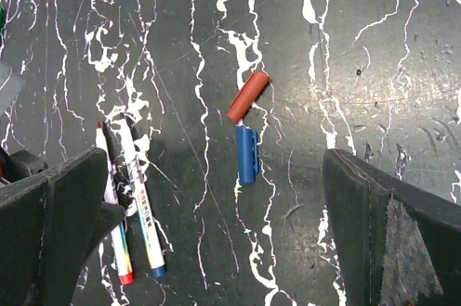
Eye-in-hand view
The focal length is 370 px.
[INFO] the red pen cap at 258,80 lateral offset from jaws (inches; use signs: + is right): 1.1
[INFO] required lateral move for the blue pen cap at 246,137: right
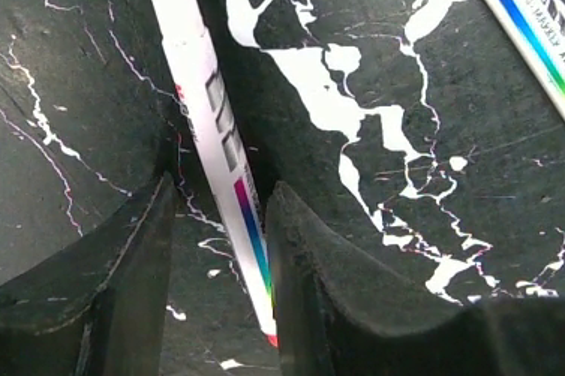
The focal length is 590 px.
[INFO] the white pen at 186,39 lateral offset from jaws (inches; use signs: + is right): -0.2
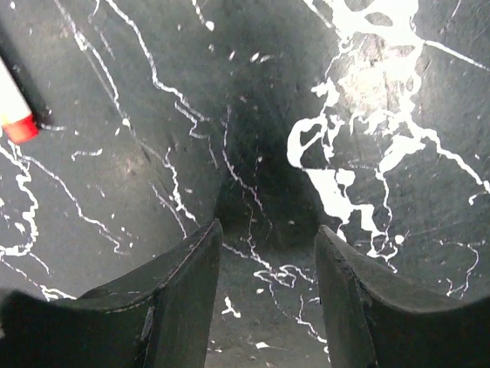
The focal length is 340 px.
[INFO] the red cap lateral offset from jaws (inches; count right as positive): -3.4
